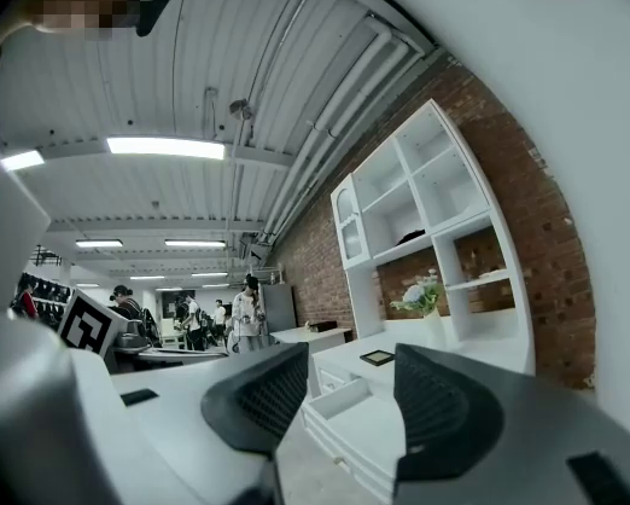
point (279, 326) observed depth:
283.7cm
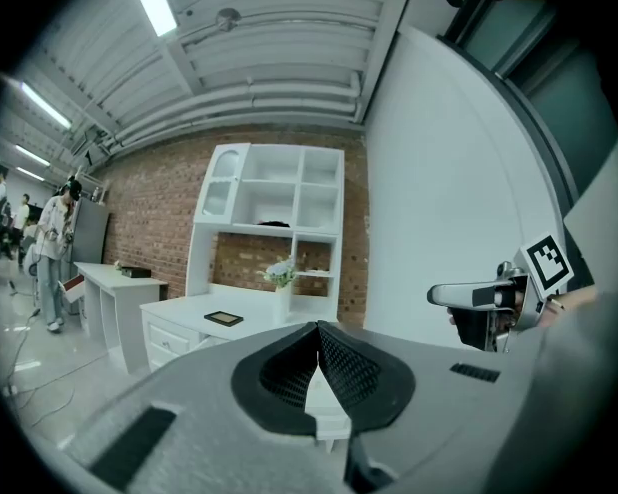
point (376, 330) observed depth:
90.5cm
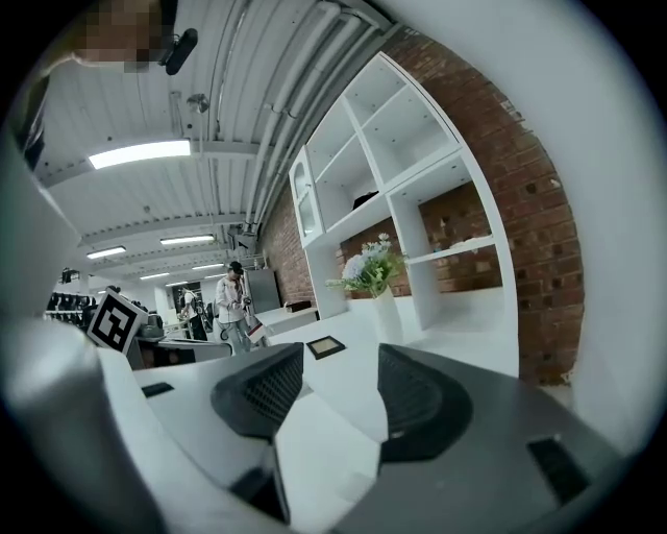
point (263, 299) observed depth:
260.8cm
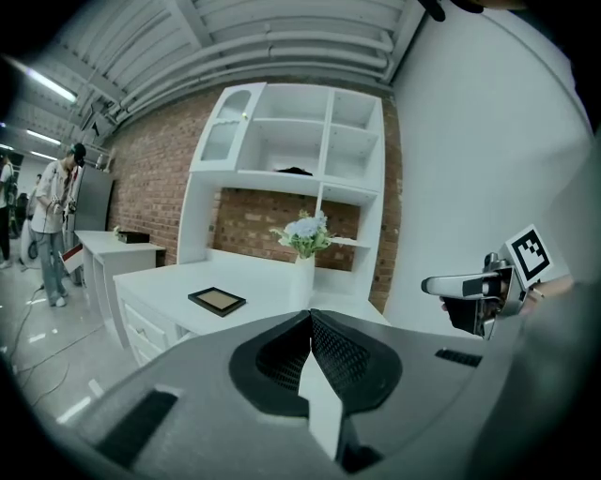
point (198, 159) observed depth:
58.5cm
